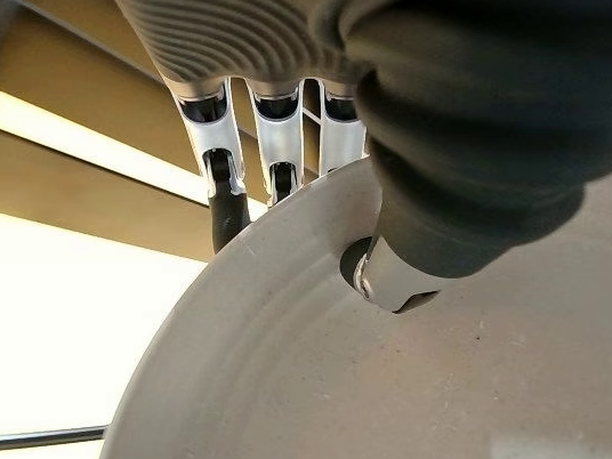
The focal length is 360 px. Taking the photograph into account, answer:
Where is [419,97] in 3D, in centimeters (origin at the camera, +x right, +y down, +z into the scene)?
(1.7, -1.9, 5.6)

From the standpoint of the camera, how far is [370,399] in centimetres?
11.5

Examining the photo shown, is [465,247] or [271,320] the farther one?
[271,320]

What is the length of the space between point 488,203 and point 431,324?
0.072m

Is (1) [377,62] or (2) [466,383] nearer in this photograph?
(1) [377,62]

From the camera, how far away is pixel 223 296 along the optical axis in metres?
0.104

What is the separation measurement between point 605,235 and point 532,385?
0.053 meters

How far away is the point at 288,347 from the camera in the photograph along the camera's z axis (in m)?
0.117

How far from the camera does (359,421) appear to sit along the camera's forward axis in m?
0.112

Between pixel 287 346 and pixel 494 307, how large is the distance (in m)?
0.071

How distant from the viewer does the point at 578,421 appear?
10.6 cm

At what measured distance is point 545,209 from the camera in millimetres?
63

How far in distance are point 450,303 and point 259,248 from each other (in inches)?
2.70

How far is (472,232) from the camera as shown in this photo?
6.3cm

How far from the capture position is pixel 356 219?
4.46 inches

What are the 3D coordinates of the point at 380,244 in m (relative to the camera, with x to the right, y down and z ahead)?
(0.018, 0.004, 0.087)

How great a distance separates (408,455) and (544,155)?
96 millimetres

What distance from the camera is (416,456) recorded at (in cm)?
10.6

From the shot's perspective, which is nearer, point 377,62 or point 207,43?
point 377,62

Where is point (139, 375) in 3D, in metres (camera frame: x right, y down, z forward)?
(-0.045, 0.039, 0.092)

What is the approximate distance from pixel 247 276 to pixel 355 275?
33mm
